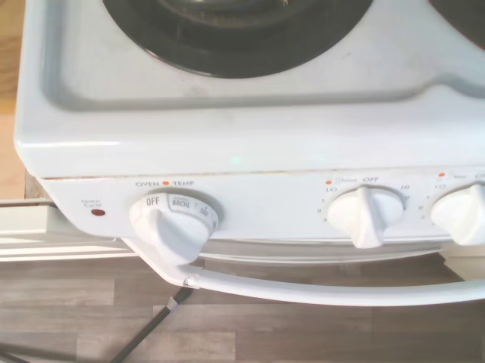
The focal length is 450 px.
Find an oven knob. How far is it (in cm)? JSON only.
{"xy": [170, 223], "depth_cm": 29.1}
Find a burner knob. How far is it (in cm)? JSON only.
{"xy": [367, 214], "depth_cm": 28.5}
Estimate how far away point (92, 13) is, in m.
0.274
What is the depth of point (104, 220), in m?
0.321
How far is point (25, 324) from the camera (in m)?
1.183
